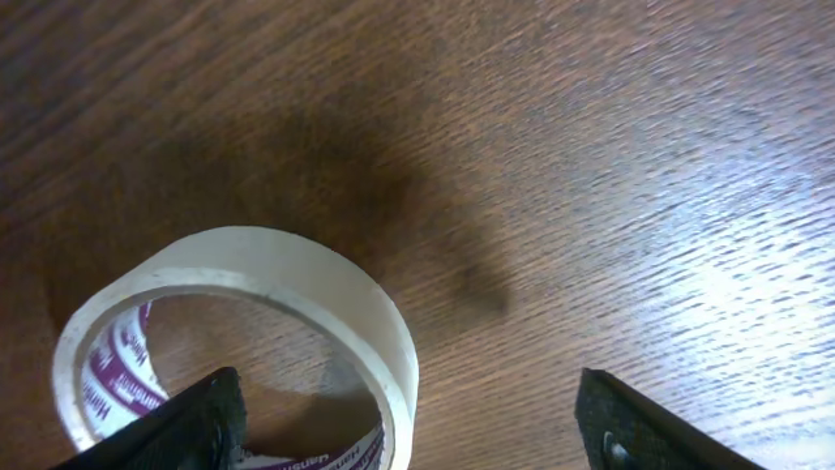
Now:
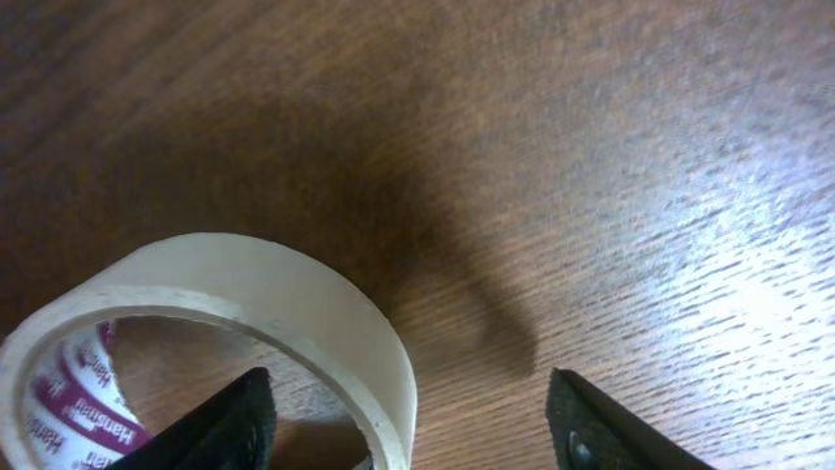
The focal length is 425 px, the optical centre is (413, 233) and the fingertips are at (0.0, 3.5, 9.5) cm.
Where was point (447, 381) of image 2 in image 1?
[444, 358]
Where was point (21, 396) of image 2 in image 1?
[80, 366]
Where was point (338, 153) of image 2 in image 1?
[351, 157]
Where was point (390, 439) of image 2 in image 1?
[397, 399]
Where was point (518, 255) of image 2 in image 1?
[505, 244]
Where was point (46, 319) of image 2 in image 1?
[108, 297]
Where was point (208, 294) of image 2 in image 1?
[244, 275]
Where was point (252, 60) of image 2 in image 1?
[280, 79]
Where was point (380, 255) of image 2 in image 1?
[386, 244]
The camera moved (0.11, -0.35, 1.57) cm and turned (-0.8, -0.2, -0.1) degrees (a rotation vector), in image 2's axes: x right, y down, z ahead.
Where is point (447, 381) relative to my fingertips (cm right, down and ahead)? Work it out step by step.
In image 1: (444, 358)
Lens distortion: small
With the camera's turn undone = (444, 358) rotated by (0.8, 0.2, 0.1) degrees = (445, 352)
Parallax in y = 352 − 381 = -29 px
Pixels from centre = 352 − 233 = 119 px
Depth = (focal length × move down − pixels from centre × move ahead) / parallax = (425 × (-0.35) − 119 × 1.57) / (-29) = (-148.75 − 186.83) / (-29) = -335.58 / (-29) = 11.6 cm
Right of the camera = (x − centre x) × depth / focal length = (447 − 413) × 11.6 / 425 = 0.9 cm
Down from the camera = (y − centre y) × depth / focal length = (381 − 233) × 11.6 / 425 = 4.0 cm
From the fingertips = (right, down, depth) − fingertips = (0.9, 4.0, 11.6) − (0.0, 3.5, 9.5) = (0.9, 0.5, 2.1) cm
Between the fingers? no
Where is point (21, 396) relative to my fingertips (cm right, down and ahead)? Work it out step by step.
In image 1: (80, 366)
Lens distortion: small
With the camera's turn undone = (80, 366) rotated by (0.8, 0.2, 0.1) degrees = (84, 359)
Parallax in x = 84 − 21 = 63 px
Pixels from centre = 84 − 413 = -329 px
Depth = (focal length × move right − pixels from centre × move ahead) / parallax = (425 × 0.11 − (-329) × 1.57) / 63 = (46.75 − (-516.53)) / 63 = 563.28 / 63 = 8.9 cm
Right of the camera ≈ -8.4 cm
Down from the camera ≈ 3.5 cm
From the fingertips = (right, down, depth) − fingertips = (-8.4, 3.5, 8.9) − (0.0, 3.5, 9.5) = (-8.4, 0.0, -0.6) cm
Between the fingers? no
